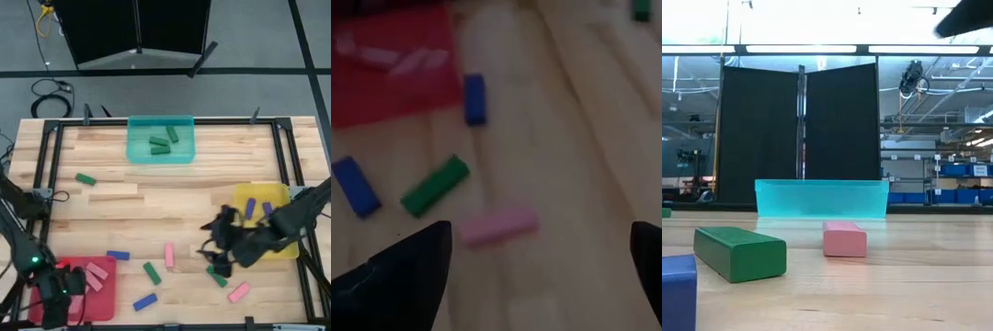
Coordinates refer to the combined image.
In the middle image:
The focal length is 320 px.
To bring the tool in line with the pink block located at [499, 225], nudge it left.
From the end effector fingertips to the green block located at [433, 184] it is 24cm.
Along the tool axis, the blue block located at [355, 184] sits beyond the tool tip by 21cm.
